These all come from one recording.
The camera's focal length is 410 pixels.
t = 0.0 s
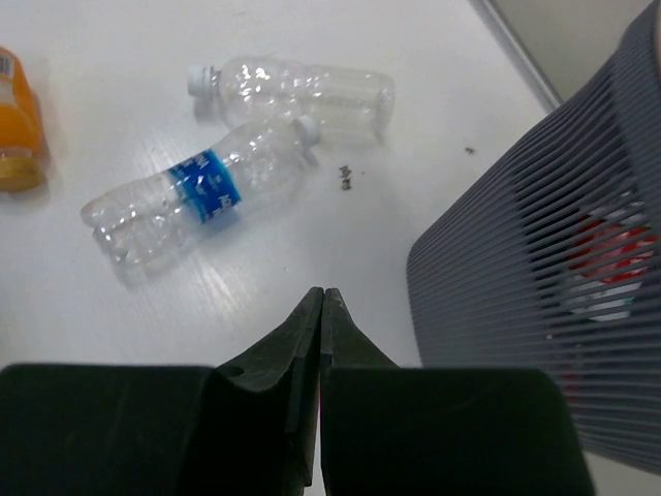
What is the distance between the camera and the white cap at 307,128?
approx. 0.40 metres
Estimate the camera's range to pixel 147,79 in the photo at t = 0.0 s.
approx. 0.42 metres
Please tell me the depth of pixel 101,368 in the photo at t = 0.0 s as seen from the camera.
approx. 0.03 metres
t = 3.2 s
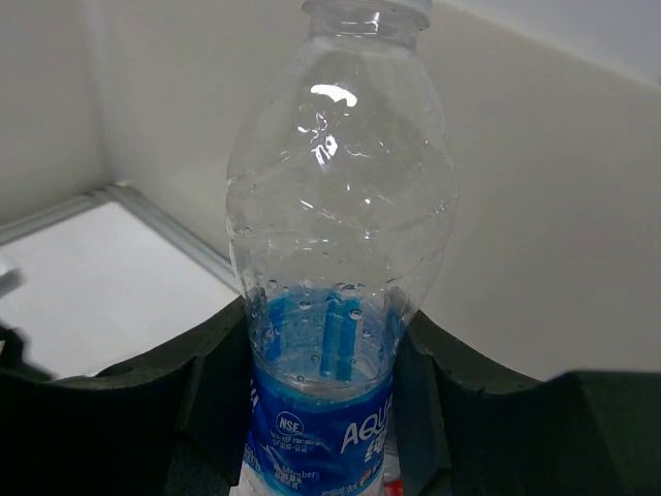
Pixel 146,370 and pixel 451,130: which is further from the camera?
pixel 451,130
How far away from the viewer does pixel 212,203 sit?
approx. 0.77 metres
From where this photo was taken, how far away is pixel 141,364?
approx. 0.08 metres
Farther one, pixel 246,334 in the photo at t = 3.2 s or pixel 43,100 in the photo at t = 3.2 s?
pixel 43,100 in the photo at t = 3.2 s
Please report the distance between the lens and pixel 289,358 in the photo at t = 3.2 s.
approx. 0.10 metres
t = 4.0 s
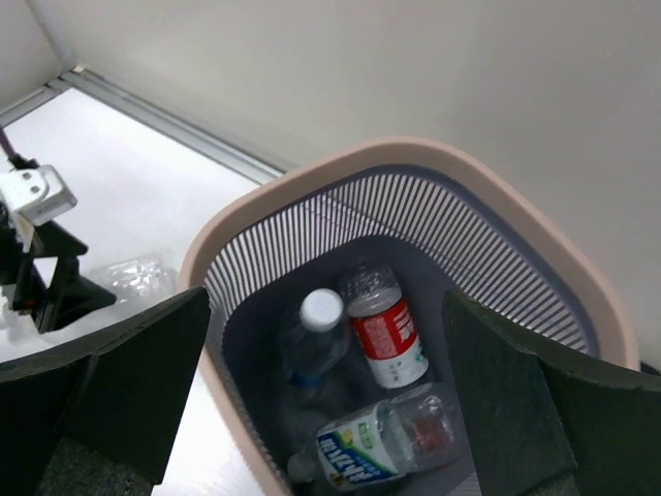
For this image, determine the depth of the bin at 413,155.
approx. 0.33 metres
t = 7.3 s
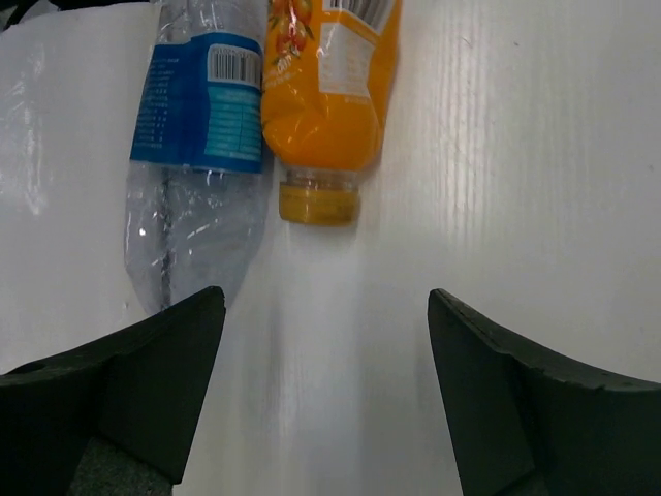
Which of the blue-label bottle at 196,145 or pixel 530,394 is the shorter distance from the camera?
pixel 530,394
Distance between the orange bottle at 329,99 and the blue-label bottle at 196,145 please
approx. 0.07 metres
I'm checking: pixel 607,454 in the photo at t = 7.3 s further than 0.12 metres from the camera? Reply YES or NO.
NO
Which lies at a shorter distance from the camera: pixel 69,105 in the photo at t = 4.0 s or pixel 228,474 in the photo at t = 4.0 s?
pixel 228,474 in the photo at t = 4.0 s
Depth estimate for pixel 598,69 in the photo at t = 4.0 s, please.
approx. 0.36 metres
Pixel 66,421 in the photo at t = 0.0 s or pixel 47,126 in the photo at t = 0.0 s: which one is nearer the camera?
pixel 66,421 in the photo at t = 0.0 s
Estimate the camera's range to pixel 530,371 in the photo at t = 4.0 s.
approx. 0.08 metres
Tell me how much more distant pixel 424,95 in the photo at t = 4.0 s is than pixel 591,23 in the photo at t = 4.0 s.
approx. 0.13 metres
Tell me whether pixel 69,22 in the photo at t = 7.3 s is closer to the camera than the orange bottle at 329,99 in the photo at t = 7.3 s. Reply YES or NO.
NO
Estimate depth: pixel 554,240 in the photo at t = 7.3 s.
approx. 0.20 metres
